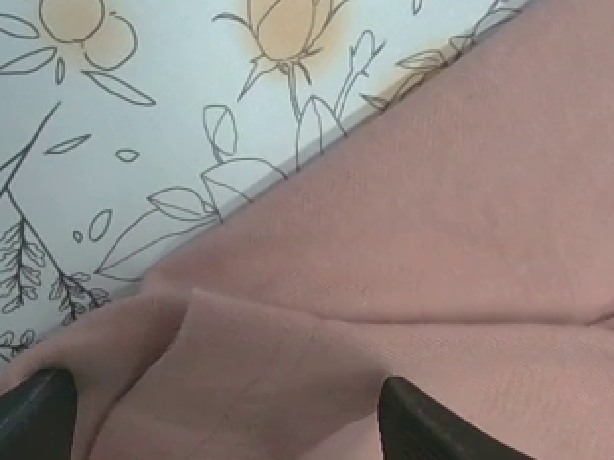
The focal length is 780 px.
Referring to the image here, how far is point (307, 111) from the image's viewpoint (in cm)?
15.0

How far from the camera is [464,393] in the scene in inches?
6.60

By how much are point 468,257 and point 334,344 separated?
35 mm

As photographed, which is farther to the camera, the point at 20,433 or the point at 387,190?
the point at 387,190

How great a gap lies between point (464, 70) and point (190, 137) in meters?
0.055

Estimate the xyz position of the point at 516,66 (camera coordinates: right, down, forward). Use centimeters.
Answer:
(4.0, -3.2, 15.9)

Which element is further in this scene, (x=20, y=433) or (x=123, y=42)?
(x=123, y=42)

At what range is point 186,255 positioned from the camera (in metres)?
0.148

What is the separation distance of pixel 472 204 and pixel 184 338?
65 mm

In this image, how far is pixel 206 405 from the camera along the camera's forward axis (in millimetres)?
150

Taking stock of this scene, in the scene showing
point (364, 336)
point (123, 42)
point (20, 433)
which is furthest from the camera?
point (364, 336)

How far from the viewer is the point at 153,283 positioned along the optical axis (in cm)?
14.7

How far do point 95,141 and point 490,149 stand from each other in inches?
3.06

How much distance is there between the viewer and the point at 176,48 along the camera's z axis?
13.8cm

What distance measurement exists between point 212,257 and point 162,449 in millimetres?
40

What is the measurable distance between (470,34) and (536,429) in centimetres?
8.7

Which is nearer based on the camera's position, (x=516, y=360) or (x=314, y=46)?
(x=314, y=46)

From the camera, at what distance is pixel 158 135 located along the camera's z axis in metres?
0.141

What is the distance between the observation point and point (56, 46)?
131 mm

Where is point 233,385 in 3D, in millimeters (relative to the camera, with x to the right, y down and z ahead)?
(-14, 30, 149)

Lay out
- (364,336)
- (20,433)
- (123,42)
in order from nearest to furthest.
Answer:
(20,433), (123,42), (364,336)

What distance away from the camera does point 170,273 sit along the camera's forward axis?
147 millimetres

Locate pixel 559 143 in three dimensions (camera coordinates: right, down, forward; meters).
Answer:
(0.051, -0.017, 0.166)
